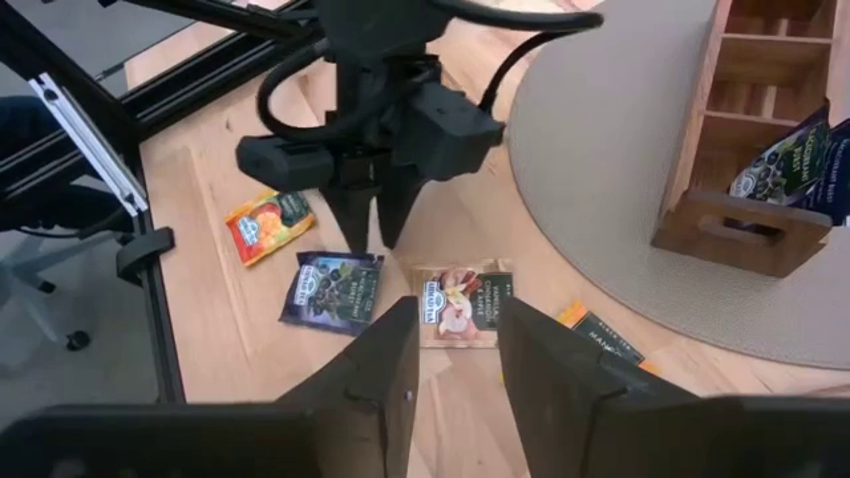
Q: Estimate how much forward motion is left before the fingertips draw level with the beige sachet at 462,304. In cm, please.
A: 17.9 centimetres
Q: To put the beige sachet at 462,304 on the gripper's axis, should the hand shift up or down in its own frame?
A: down
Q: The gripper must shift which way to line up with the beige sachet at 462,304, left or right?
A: right
